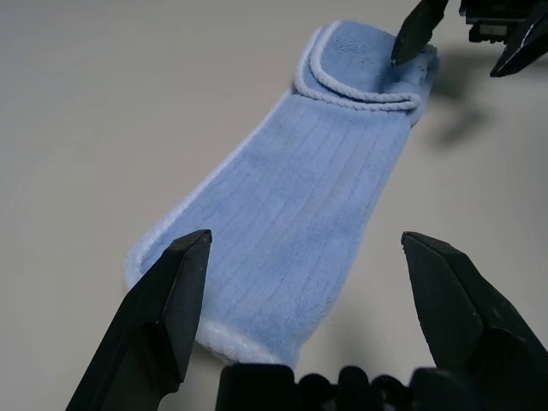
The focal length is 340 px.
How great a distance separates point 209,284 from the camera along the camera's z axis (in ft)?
0.55

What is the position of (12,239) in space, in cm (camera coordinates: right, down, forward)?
(-14.7, 1.8, 18.7)

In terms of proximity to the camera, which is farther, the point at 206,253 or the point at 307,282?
the point at 307,282

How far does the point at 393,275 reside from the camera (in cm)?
17.4

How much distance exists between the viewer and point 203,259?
0.11 meters

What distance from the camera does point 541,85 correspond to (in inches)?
11.90

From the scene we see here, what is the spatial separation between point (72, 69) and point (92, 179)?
0.17 meters

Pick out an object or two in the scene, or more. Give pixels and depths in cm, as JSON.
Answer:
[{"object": "towel", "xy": [300, 205], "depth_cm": 20.2}]

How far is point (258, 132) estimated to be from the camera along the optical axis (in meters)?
0.25

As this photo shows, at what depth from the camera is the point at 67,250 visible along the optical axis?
183 millimetres

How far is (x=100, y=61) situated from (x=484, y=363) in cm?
38.6

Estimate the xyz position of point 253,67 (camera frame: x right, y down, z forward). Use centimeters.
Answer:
(-2.0, -13.5, 32.2)

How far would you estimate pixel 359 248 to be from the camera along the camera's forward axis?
0.18 metres

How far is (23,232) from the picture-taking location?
0.625ft

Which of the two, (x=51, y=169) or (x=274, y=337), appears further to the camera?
(x=51, y=169)

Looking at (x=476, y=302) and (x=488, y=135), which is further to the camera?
(x=488, y=135)

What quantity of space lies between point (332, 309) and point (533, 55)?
21.0cm

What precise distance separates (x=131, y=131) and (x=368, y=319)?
8.32 inches
